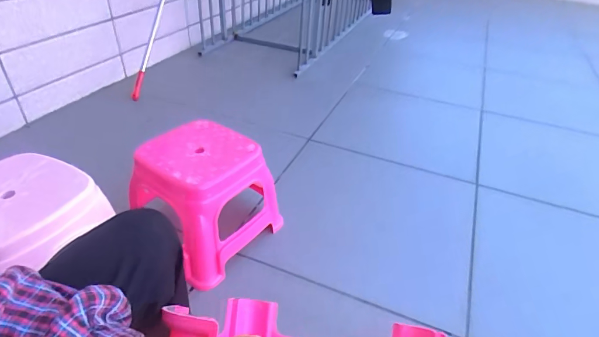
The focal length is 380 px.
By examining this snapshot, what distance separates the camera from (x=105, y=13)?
1421 mm

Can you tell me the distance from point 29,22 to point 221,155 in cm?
86.2

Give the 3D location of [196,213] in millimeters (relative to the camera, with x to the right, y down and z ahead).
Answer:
(-216, 95, 796)

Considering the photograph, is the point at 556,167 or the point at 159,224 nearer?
the point at 159,224

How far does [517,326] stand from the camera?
0.879 meters

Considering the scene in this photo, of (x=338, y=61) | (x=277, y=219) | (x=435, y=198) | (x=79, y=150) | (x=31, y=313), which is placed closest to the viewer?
(x=31, y=313)

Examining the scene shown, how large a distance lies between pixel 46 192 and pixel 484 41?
191.2 centimetres

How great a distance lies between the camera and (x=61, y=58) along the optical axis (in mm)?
1333

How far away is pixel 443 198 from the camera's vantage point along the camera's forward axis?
3.789 feet

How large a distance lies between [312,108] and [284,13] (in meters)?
0.846

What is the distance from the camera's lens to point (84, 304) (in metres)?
0.293

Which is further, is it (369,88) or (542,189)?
(369,88)

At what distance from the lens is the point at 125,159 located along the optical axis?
4.915 ft

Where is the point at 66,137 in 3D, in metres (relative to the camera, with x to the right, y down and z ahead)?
(-0.856, -0.115, 1.402)

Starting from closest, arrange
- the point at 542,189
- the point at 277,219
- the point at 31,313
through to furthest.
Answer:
the point at 31,313, the point at 277,219, the point at 542,189

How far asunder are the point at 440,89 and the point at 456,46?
1.102 ft

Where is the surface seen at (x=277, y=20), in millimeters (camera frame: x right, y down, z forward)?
(-126, -857, 2218)

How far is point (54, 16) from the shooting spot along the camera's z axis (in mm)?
1251

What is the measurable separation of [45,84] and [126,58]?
339mm

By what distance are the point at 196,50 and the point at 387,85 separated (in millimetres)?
933

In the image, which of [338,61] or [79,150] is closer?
[79,150]

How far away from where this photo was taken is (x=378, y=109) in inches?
57.29

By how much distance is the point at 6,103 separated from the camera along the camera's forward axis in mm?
1209
